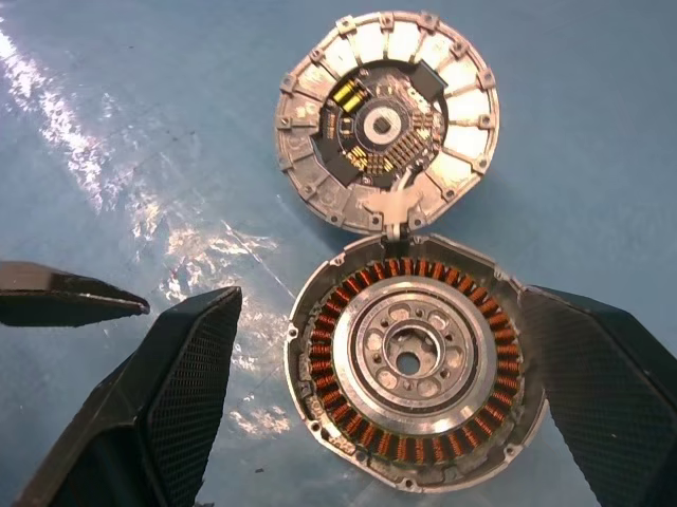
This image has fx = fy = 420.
[request] Is the camera more than 40cm away from pixel x=139, y=211? Write 1 for yes and 0 for no.
[reply] 0
[request] Farther one, pixel x=71, y=177 or pixel x=138, y=308?
[reply] pixel x=71, y=177
[request] What's the z-distance of pixel x=62, y=275 from the camera in centimeters? Just the number.
[reply] 13.1
[request] Estimate the camera's range to pixel x=673, y=283. (Unit: centimeters) Just the number.
[reply] 19.4
[request] How far away from the viewer does pixel x=29, y=249 sit in centimeters? Just the number.
[reply] 21.8
[request] Camera distance of pixel x=597, y=222 in centimeters? Just the number.
[reply] 21.4
